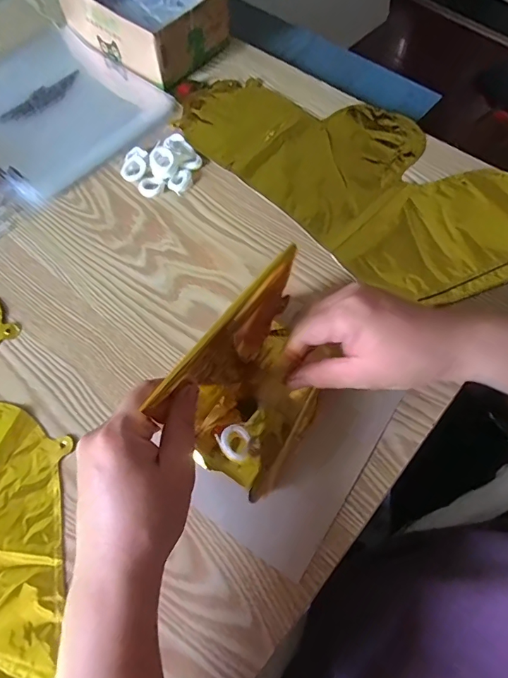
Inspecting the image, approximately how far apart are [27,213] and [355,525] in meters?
0.444

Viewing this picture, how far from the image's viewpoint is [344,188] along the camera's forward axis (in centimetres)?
46.7

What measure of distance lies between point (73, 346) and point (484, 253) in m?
0.402

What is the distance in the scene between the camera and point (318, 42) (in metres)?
0.620

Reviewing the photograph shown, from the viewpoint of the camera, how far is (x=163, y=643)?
1.004 ft

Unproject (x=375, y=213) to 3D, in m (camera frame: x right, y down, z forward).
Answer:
(0.123, -0.127, 0.457)

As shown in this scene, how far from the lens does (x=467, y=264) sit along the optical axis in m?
0.438

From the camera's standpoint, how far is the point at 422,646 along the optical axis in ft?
0.974

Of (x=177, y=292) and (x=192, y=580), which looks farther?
(x=177, y=292)

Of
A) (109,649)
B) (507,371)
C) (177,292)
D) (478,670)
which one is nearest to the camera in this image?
(109,649)

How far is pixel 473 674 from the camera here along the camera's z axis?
0.242 m

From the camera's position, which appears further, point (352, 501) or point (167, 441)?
point (352, 501)

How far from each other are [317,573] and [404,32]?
8.221 feet

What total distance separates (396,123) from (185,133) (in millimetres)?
243

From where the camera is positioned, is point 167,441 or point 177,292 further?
point 177,292

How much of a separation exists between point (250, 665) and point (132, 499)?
15.9 centimetres

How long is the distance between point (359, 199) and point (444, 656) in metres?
0.386

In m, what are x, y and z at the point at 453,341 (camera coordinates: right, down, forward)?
(0.127, 0.002, 0.288)

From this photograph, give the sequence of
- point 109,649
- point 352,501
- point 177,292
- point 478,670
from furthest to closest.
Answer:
point 177,292, point 352,501, point 478,670, point 109,649

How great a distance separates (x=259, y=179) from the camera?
0.488 meters

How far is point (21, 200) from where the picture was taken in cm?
48.3

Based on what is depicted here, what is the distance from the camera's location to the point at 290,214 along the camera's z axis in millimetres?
469

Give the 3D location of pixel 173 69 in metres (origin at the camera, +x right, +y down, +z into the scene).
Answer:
(-0.098, -0.326, 0.543)
